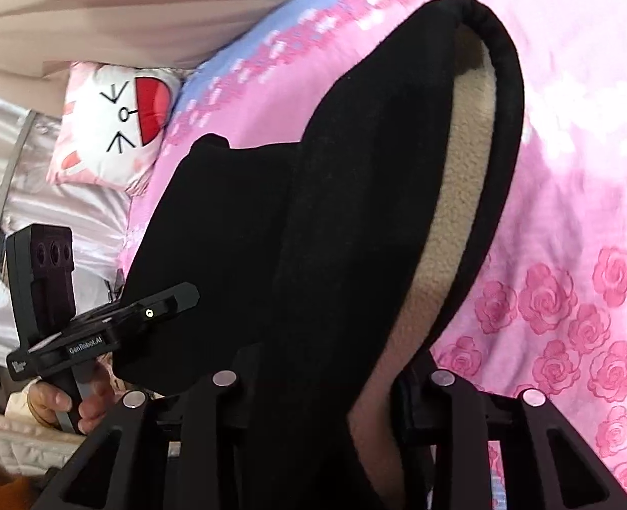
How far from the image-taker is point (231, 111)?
40.9 centimetres

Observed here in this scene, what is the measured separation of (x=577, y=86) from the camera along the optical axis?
0.343ft

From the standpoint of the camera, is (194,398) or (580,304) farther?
(580,304)

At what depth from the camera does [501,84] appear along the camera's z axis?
0.194ft

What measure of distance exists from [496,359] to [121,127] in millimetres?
839

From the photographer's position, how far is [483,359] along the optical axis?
5.70 inches

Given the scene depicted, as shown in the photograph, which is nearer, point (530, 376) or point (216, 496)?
point (216, 496)

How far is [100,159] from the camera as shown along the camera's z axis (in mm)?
642

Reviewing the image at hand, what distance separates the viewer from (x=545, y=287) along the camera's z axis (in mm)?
128

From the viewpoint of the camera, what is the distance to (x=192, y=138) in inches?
20.24

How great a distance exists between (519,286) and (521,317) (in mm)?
16

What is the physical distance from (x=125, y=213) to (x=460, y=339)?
0.985 m

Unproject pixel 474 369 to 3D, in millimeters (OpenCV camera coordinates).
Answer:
(87, 64, 147)

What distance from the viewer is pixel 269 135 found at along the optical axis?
308 millimetres

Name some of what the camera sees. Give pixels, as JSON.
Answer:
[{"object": "pants", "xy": [336, 238]}]

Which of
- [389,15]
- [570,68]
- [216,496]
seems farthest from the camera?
[389,15]

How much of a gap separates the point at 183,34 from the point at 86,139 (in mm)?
367

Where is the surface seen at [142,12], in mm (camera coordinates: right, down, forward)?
(-330, -440, 386)
